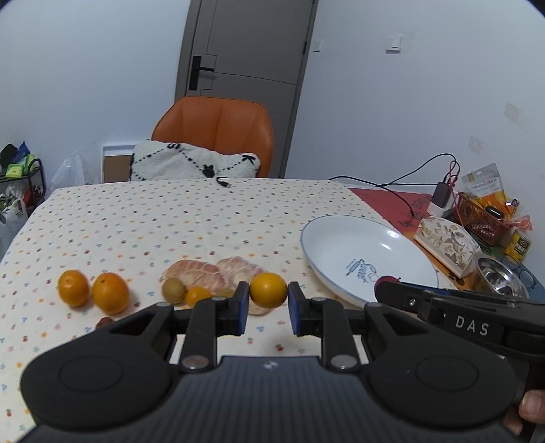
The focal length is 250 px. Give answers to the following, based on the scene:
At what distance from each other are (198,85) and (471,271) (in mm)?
1657

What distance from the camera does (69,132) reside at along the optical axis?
1182 mm

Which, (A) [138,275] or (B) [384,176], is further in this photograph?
(B) [384,176]

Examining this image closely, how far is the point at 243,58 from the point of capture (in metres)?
1.389

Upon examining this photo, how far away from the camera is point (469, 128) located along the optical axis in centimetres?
64.6

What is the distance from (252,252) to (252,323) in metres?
0.117

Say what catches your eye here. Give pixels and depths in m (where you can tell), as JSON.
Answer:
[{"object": "steel bowl", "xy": [499, 276]}, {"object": "white cushion", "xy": [194, 164], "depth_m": 0.821}, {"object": "small brown fruit", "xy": [104, 322]}, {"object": "kiwi", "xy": [173, 290], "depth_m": 0.234}, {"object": "patterned tissue box", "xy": [450, 244], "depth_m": 0.382}, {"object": "red basket", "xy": [480, 215], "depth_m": 0.553}]

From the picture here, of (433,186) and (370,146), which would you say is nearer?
(433,186)

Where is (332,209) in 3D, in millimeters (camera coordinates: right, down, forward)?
(127, -38, 509)

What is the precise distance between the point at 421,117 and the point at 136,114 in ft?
5.213

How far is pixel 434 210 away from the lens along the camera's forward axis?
61.6 centimetres

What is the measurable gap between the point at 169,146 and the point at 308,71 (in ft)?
4.149

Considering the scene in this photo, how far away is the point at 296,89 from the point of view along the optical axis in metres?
1.642

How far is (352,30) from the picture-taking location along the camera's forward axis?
107.2cm

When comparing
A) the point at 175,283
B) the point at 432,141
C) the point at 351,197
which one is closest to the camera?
the point at 175,283

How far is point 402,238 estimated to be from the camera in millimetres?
372

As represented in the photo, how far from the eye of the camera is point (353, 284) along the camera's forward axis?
308 millimetres

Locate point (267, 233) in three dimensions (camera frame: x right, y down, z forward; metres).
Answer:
(-0.005, 0.009, 0.387)
